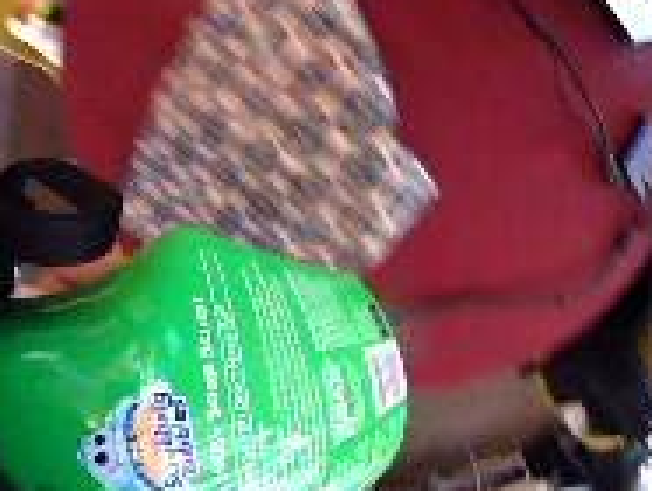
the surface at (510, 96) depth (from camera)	17.7cm
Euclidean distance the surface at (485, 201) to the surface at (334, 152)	14.3cm
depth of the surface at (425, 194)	19.3cm
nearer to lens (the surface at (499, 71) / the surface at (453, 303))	The surface at (499, 71)
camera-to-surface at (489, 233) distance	22.5cm
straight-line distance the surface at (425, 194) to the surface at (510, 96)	12.1cm
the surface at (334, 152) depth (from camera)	18.6cm
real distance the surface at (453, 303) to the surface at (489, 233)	7.7cm
